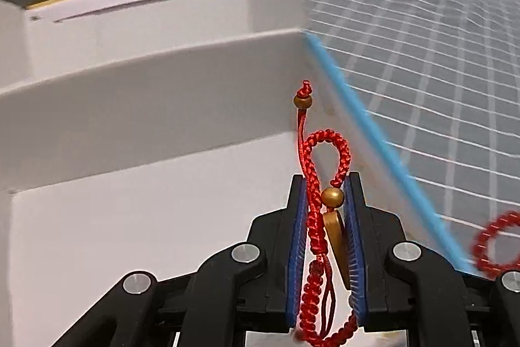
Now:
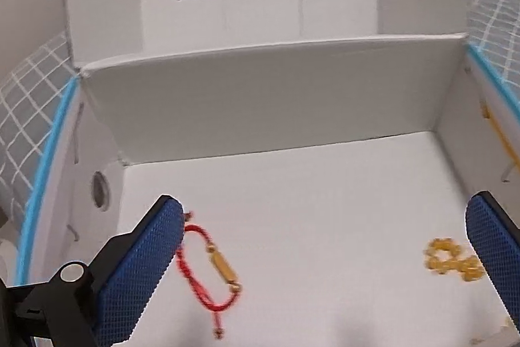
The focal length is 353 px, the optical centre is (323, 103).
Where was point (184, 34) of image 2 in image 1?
[64, 56]
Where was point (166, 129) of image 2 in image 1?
[33, 156]
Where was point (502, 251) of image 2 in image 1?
on the gripper
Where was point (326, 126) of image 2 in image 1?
[176, 137]
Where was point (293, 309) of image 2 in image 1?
hidden
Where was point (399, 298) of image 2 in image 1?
hidden
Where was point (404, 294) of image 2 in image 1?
hidden
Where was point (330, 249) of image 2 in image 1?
[183, 263]
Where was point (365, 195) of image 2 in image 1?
[219, 205]
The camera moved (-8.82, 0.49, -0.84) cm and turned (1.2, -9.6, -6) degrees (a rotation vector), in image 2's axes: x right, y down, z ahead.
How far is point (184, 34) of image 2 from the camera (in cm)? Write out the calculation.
Same point in image 1: (64, 56)
Lens distortion: too large to triangulate
Depth ≈ 44.9 cm
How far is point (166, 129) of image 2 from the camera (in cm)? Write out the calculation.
Same point in image 1: (33, 156)
Lens distortion: too large to triangulate
Depth ≈ 28.6 cm
